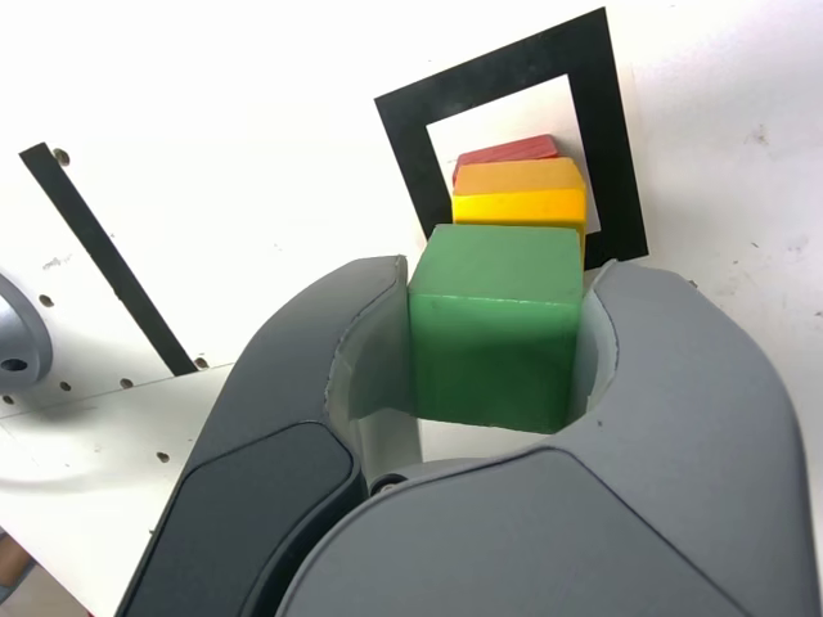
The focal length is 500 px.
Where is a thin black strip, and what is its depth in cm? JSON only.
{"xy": [39, 160], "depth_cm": 26.2}
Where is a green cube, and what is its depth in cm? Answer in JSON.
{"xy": [495, 292], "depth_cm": 10.7}
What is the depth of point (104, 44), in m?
0.23
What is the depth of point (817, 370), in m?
0.25
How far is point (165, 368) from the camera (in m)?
0.32
